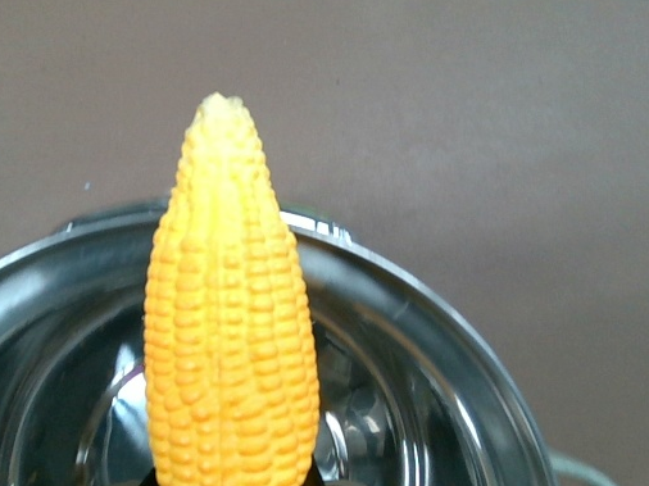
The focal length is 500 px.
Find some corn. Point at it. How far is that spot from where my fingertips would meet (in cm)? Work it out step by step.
Where the fingertips would meet: at (240, 455), depth ≈ 16.4 cm
Corn: at (232, 385), depth ≈ 11.6 cm
Ahead = object depth − fingertip depth = 11.6 − 16.4 = -4.8 cm
Right of the fingertips ≈ 0.1 cm
Down from the fingertips ≈ -3.4 cm
Distance = √(ahead² + right² + down²) = √((-4.8)² + 0.1² + (-3.4)²) = 5.9 cm
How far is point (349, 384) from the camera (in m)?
0.203
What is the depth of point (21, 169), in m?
0.279
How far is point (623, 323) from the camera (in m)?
0.296
